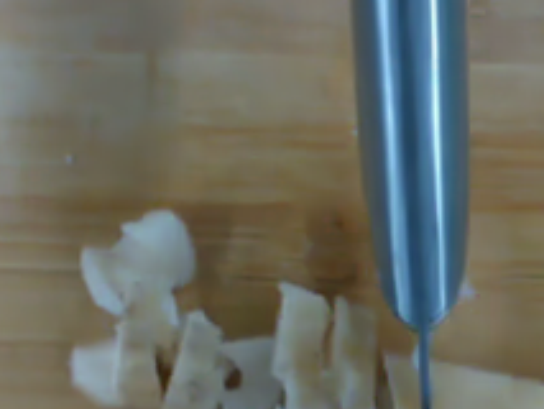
Find the depth of the point at column 315, row 241. 12.5 in
Estimate the real-world distance between the point at column 136, row 331 and the point at column 67, row 241. 1.5 in
depth of the point at column 330, row 320 12.1 in
The point at column 67, row 241: more than 26 in from the lens or not? no
